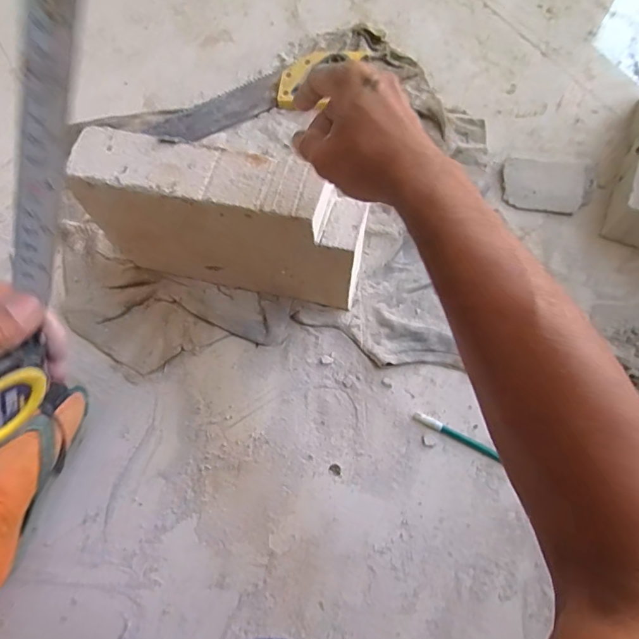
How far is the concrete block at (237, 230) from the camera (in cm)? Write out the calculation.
Edges: (66, 182), (363, 241)
Real size ≈ 38.2 cm
Size in the image = √((363 − 66)² + (241 − 182)²) = 303 px
Focal length ≈ 460 px
Depth = focal length × real size ÷ size in the image = 460 × 38.2 ÷ 303 = 58.0 cm
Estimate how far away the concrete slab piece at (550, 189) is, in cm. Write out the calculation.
Edges: (501, 178), (589, 183)
Real size ≈ 13.4 cm
Size in the image = √((589 − 501)² + (183 − 178)²) = 88 px
Depth = focal length × real size ÷ size in the image = 460 × 13.4 ÷ 88 = 70.0 cm
